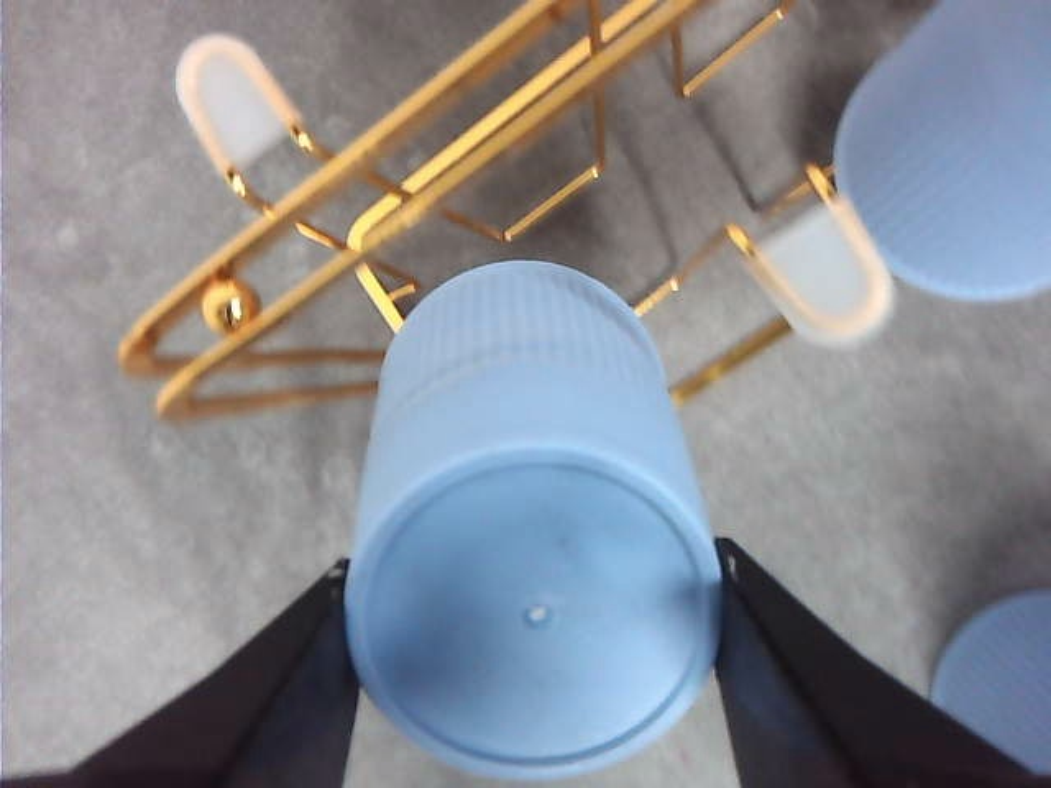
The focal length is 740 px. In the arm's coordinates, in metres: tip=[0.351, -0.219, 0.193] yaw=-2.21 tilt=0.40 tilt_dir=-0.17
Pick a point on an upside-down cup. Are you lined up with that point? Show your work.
Upside-down cup: pixel (534, 600)
Spot straight below the gripper: (543, 573)
Error right in the image ≈ 0.002 m
Error up in the image ≈ 0.000 m
Image right, in the arm's axes = (cos(yaw), sin(yaw)) = (cos(-2.21), sin(-2.21)) = (-0.597, -0.803)
Image up, in the arm's axes = (-sin(yaw), cos(yaw)) = (0.803, -0.597)
Move = error right × image right + error up × image up = 0.002 × (-0.597, -0.803) + 0.000 × (0.803, -0.597) = (-0.001, -0.002) m
New position = tip + move = (0.351, -0.219) + (-0.001, -0.002) = (0.350, -0.221) m
Length of the move = √((-0.001)² + (-0.002)²) = 0.002 m
Lined up (within 0.02 m)? 0.002 < 0.02, so yes
